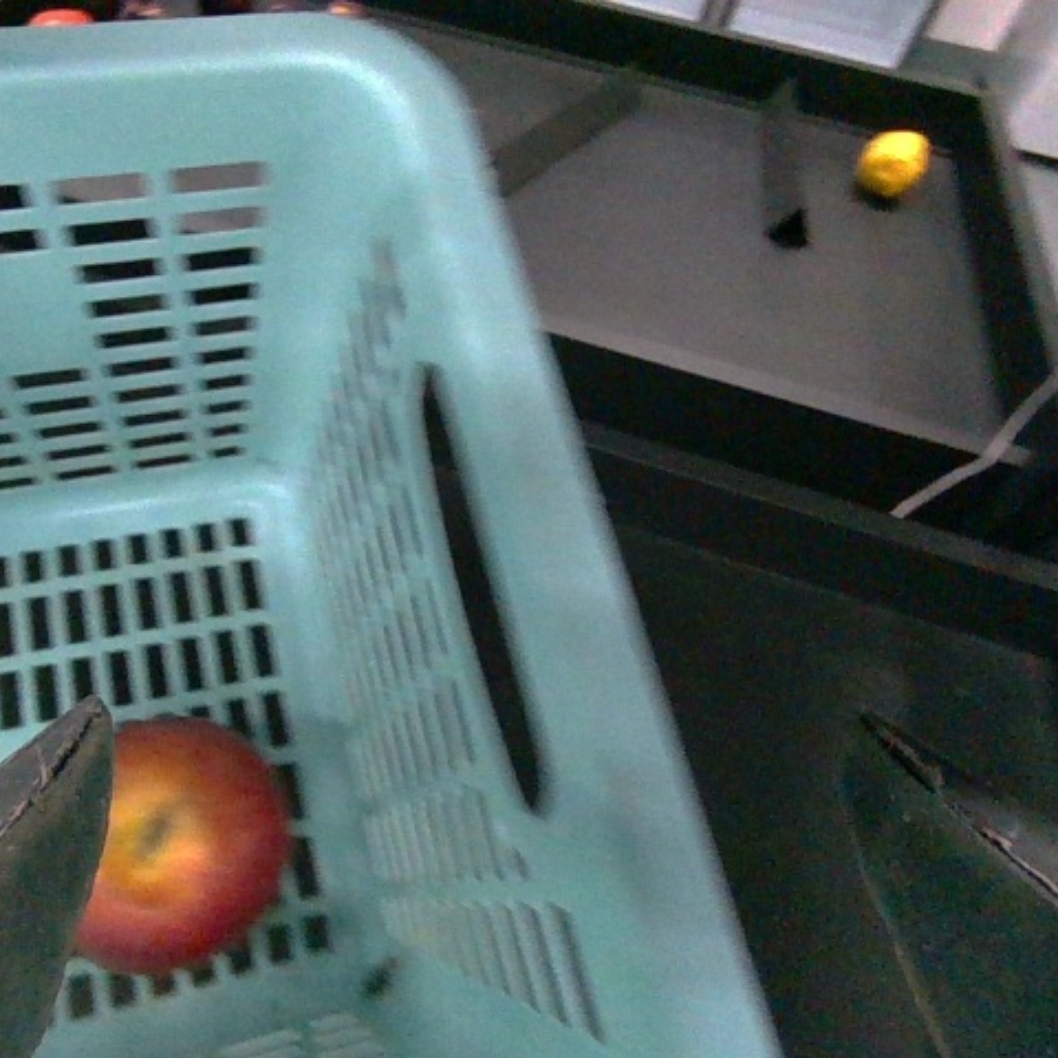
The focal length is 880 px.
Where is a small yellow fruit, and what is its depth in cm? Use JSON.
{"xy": [891, 162], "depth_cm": 97.8}
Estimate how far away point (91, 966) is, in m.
0.285
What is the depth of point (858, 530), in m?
0.625
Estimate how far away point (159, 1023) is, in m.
0.292
